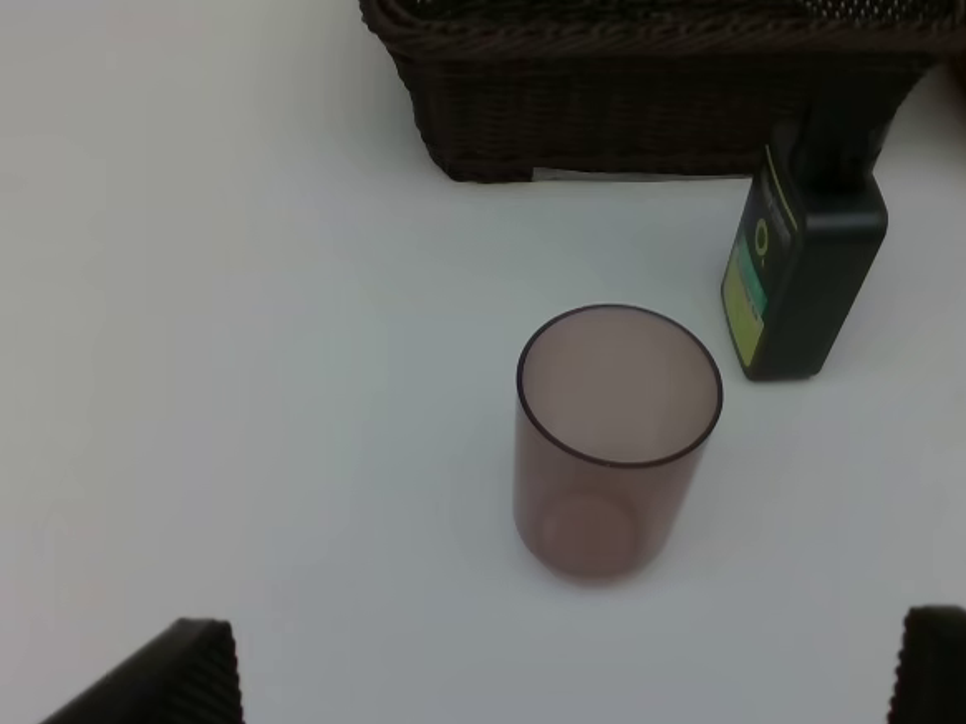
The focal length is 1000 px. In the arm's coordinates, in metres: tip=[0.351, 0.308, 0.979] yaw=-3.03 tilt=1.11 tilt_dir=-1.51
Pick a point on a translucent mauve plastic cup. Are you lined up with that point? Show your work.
Translucent mauve plastic cup: pixel (620, 386)
Where the gripper would land if it went straight down: below the image
Offset right in the image ~ 0.048 m
Offset up in the image ~ 0.195 m
Image right, in the arm's axes = (cos(yaw), sin(yaw)) = (cos(-3.03), sin(-3.03)) = (-0.994, -0.111)
Image up, in the arm's axes = (-sin(yaw), cos(yaw)) = (0.111, -0.994)
Move = offset right * image right + offset up * image up = 0.048 * (-0.994, -0.111) + 0.195 * (0.111, -0.994) = (-0.026, -0.199) m
Target = tip + move = (0.351, 0.308) + (-0.026, -0.199) = (0.325, 0.109) m
Length of the move = sqrt((-0.026)**2 + (-0.199)**2) = 0.201 m
Lined up (within 0.02 m)? 0.201 >= 0.02, so no
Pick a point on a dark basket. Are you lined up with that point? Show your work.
Dark basket: pixel (524, 83)
Where the gripper would land if it went straight down: below the image
Offset right in the image ~ 0.009 m
Offset up in the image ~ 0.377 m
Image right, in the arm's axes = (cos(yaw), sin(yaw)) = (cos(-3.03), sin(-3.03)) = (-0.994, -0.111)
Image up, in the arm's axes = (-sin(yaw), cos(yaw)) = (0.111, -0.994)
Move = offset right * image right + offset up * image up = 0.009 * (-0.994, -0.111) + 0.377 * (0.111, -0.994) = (0.033, -0.376) m
Target = tip + move = (0.351, 0.308) + (0.033, -0.376) = (0.384, -0.068) m
Length of the move = sqrt(0.033**2 + (-0.376)**2) = 0.377 m
Lined up (within 0.02 m)? 0.377 >= 0.02, so no
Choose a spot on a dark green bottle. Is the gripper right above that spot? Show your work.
Dark green bottle: pixel (812, 229)
Where the gripper would land if it went straight down: below the image
Offset right in the image ~ 0.119 m
Offset up in the image ~ 0.246 m
Image right, in the arm's axes = (cos(yaw), sin(yaw)) = (cos(-3.03), sin(-3.03)) = (-0.994, -0.111)
Image up, in the arm's axes = (-sin(yaw), cos(yaw)) = (0.111, -0.994)
Move = offset right * image right + offset up * image up = 0.119 * (-0.994, -0.111) + 0.246 * (0.111, -0.994) = (-0.091, -0.258) m
Target = tip + move = (0.351, 0.308) + (-0.091, -0.258) = (0.260, 0.050) m
Length of the move = sqrt((-0.091)**2 + (-0.258)**2) = 0.274 m
Lined up (within 0.02 m)? 0.274 >= 0.02, so no
